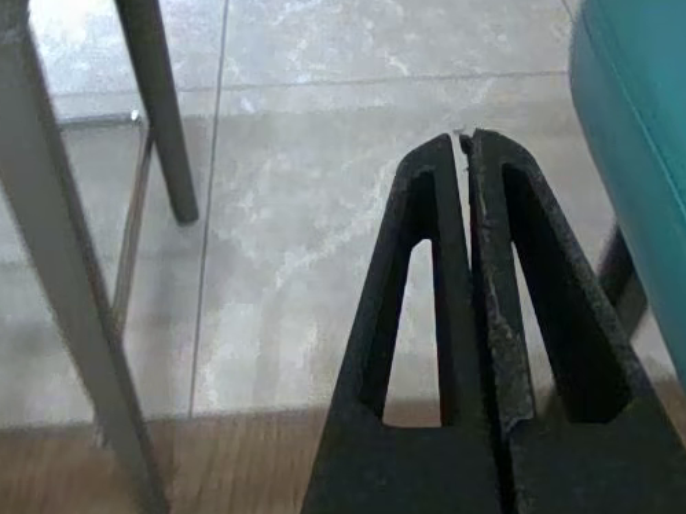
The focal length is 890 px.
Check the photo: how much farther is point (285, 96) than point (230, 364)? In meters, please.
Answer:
From the viewpoint, point (285, 96) is farther than point (230, 364) by approximately 0.35 meters.
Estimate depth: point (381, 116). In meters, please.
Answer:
In this image, the depth of point (381, 116) is roughly 1.31 meters.
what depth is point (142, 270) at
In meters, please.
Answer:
Along the camera's viewing axis, point (142, 270) is 1.10 meters out.
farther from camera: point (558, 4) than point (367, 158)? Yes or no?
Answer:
Yes.
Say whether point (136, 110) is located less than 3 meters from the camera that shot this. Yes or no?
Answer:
Yes.
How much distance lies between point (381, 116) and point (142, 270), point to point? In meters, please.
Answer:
The 3D distance between point (381, 116) and point (142, 270) comes to 0.43 meters.
